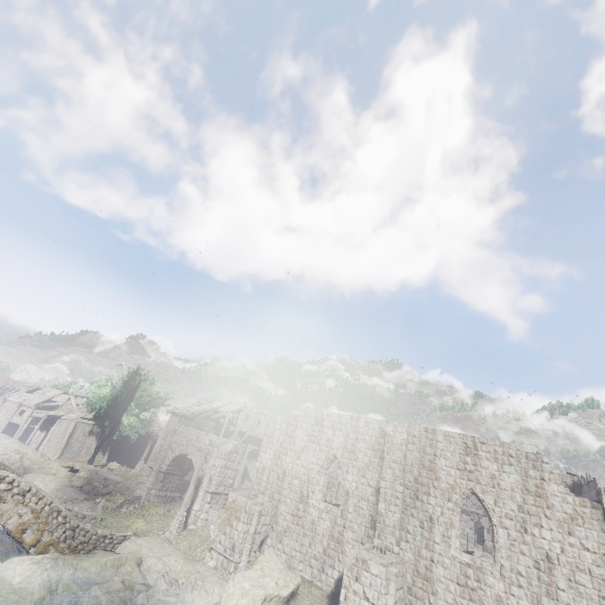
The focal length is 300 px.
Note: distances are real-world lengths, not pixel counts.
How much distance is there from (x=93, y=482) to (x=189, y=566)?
60.7 ft

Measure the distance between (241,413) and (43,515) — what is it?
24.8 m

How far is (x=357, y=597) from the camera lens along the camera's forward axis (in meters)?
14.1

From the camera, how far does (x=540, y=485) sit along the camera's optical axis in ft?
49.3

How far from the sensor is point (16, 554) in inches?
667

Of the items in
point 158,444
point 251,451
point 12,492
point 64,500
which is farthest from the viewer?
point 251,451

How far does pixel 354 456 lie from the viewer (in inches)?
795

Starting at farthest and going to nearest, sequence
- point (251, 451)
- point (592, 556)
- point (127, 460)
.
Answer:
point (127, 460) → point (251, 451) → point (592, 556)

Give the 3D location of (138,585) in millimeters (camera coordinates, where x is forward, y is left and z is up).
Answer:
(15203, 8243, -14229)

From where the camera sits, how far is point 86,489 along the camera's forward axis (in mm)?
26453

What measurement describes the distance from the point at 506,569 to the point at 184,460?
24.4m

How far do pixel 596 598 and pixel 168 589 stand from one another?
19.4 meters

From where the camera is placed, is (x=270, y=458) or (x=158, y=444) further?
(x=158, y=444)

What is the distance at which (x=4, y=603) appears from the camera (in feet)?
43.0

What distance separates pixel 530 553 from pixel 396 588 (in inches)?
255

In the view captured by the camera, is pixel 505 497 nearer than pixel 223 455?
Yes

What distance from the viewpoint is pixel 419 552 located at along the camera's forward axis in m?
16.0

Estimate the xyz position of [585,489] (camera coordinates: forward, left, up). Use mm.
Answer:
(19000, -17783, -11727)

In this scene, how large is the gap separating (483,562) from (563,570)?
125 inches

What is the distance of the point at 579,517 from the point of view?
45.4ft

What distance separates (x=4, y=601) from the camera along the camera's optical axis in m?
13.2

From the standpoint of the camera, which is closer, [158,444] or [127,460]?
[158,444]

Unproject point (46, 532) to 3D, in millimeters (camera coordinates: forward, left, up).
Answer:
(15727, 13294, -11967)
